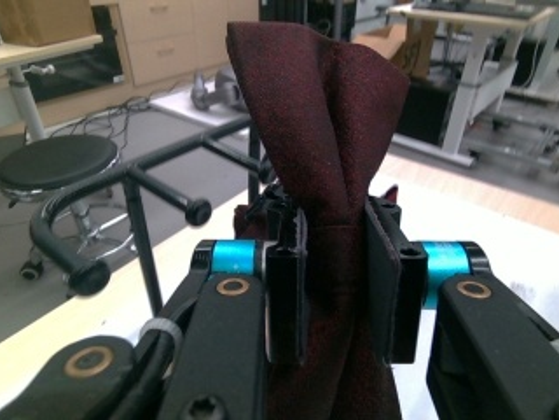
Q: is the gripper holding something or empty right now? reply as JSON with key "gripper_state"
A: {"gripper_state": "holding something"}
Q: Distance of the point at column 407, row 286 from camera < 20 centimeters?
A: yes
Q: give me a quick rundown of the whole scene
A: A two-fingered black gripper is in front of a light tabletop, with dark red fabric between its fingers and a black tubular rack to the left. Behind it is a lab or workshop type room with a grey floor, desks, cabinets, cardboard boxes and some loose cables.
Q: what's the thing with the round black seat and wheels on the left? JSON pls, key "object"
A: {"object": "rolling stool"}
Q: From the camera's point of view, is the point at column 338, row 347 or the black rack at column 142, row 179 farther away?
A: the black rack at column 142, row 179
